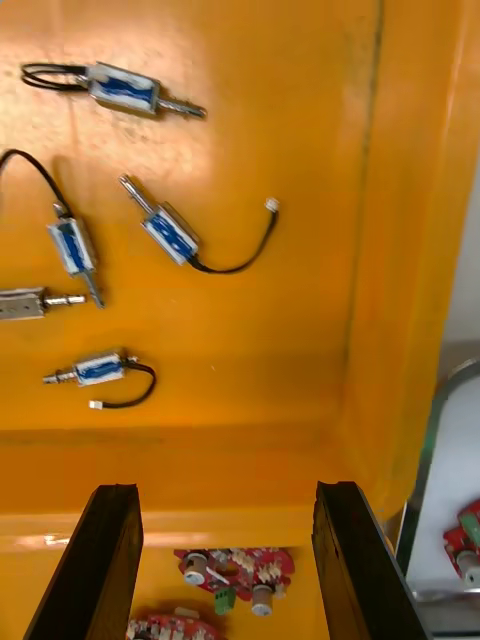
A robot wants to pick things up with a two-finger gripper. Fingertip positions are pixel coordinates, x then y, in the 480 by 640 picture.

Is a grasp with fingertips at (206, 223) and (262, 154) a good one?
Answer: No

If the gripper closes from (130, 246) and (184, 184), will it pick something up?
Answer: Yes

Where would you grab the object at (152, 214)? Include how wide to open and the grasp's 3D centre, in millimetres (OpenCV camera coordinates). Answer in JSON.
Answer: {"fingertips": [[145, 251], [197, 206]], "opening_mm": 38, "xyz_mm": [-32, -44, 214]}

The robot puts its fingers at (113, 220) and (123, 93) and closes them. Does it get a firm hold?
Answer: No

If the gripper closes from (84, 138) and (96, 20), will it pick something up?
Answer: Yes

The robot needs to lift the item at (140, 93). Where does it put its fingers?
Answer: [[109, 132], [122, 43]]

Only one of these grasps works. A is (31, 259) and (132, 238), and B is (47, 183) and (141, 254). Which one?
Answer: A

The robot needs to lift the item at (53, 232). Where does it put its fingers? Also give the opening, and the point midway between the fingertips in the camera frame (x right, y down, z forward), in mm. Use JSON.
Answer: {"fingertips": [[49, 255], [114, 241]], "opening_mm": 39, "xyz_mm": [-83, -34, 218]}

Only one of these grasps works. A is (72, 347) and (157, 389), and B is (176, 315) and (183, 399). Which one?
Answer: A

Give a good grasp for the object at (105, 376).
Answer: [[92, 332], [104, 391]]

